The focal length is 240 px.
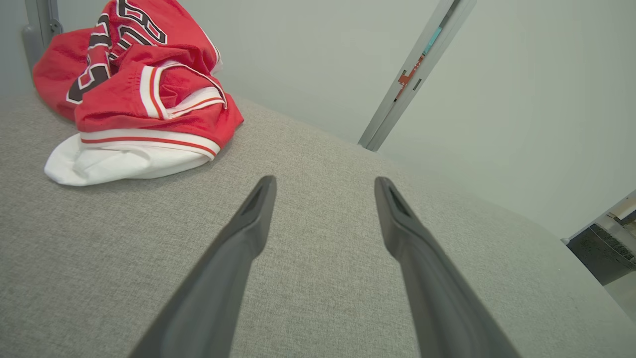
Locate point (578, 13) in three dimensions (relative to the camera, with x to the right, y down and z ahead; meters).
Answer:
(0.658, -0.397, 0.564)

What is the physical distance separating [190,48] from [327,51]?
437 millimetres

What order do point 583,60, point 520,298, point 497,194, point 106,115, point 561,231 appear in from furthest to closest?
point 561,231
point 497,194
point 583,60
point 520,298
point 106,115

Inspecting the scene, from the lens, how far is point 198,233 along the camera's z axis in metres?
0.204

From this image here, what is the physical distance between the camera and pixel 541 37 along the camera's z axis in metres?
0.601

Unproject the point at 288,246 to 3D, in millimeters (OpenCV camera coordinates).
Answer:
(-27, 71, 229)

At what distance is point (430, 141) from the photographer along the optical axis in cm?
78.4

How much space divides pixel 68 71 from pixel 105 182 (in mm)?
170

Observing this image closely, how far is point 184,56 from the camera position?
11.75 inches

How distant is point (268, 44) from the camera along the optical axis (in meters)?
0.656

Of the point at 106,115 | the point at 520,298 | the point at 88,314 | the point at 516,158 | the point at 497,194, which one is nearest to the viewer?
the point at 88,314

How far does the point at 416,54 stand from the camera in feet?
2.119

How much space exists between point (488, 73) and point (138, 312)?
2.821ft

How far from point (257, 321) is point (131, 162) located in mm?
164

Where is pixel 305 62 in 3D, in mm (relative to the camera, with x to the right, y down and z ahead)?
(-33, -304, 676)

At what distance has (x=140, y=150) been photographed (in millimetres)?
204

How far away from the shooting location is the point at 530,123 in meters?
0.728

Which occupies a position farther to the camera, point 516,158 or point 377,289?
point 516,158

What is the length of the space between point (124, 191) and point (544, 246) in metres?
0.712

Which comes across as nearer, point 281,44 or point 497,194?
point 281,44

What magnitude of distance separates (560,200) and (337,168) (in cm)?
104.3

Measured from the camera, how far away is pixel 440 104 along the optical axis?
2.347 ft
